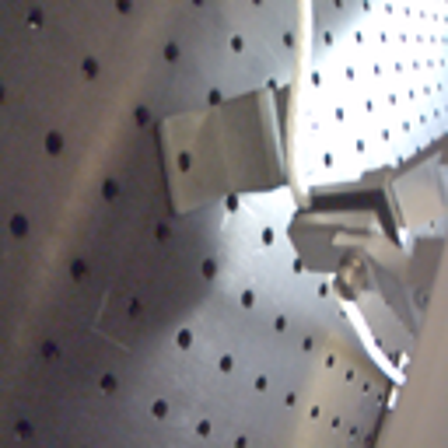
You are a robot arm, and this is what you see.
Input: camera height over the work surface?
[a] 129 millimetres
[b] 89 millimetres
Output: [a]
